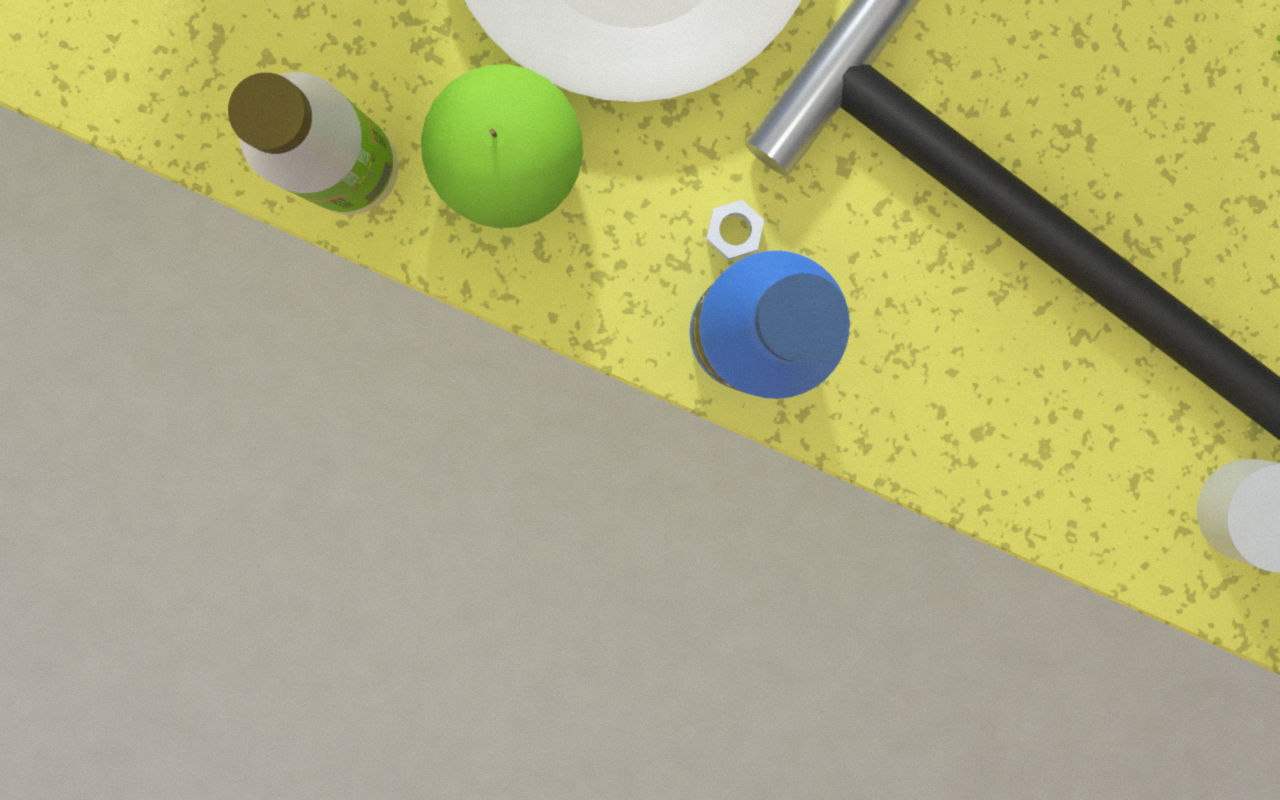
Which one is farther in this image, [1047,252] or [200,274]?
[200,274]

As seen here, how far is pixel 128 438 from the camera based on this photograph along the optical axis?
132.1 centimetres

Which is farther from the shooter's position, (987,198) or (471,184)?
(987,198)

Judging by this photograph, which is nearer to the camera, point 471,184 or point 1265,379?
point 471,184

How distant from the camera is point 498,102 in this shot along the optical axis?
2.008ft

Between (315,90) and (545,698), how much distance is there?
878 millimetres

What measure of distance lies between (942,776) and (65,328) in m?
0.965

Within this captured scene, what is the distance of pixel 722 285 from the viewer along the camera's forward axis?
1.763 feet

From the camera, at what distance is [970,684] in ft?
4.358

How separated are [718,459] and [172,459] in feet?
1.753

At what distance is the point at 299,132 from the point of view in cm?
53.2

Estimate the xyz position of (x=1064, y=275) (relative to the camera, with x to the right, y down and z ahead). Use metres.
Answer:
(0.210, -0.062, 0.668)

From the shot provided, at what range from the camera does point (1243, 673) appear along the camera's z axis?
132.8cm

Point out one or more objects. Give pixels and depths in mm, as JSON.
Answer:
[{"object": "nut", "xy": [747, 216], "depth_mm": 669}]

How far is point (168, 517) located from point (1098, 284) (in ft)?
3.181

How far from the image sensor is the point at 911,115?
65.5cm

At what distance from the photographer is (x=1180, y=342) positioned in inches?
26.00

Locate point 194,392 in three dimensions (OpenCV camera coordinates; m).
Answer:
(-0.435, -0.007, 1.320)
